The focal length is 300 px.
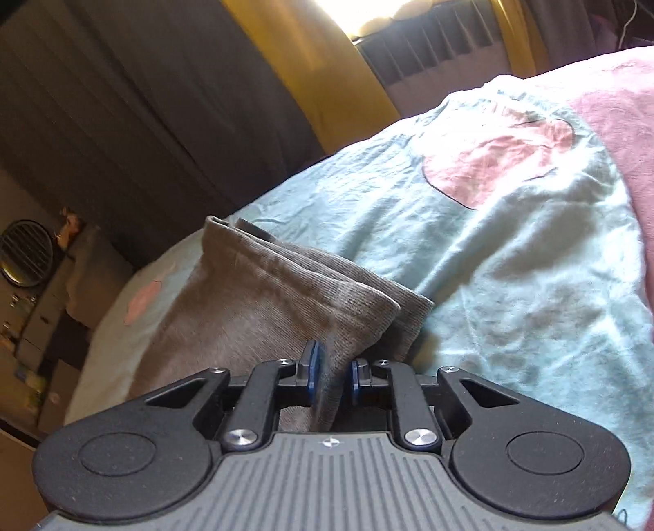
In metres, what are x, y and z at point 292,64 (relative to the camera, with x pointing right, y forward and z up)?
(-0.123, 0.745, 0.653)

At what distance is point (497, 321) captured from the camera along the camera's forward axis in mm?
117

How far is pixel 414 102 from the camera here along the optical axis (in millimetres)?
826

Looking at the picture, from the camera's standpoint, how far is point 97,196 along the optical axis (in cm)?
118.6

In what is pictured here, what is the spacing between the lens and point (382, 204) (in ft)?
0.685

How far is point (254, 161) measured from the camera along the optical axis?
96.6 centimetres

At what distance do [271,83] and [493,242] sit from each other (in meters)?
0.888

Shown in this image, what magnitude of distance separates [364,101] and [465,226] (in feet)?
2.800

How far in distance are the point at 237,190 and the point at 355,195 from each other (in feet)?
3.110

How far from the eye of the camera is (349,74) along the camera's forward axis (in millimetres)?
763

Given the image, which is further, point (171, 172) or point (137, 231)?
point (137, 231)

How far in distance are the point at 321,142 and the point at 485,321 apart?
961 mm

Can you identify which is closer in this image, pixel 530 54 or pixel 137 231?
pixel 530 54

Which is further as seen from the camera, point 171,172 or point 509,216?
point 171,172

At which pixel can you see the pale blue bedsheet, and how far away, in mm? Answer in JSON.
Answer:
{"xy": [511, 262], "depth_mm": 125}

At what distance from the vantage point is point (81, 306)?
3.604 feet

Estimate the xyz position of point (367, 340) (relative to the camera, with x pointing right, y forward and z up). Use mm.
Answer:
(14, 119, -24)

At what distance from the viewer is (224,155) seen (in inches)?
37.44
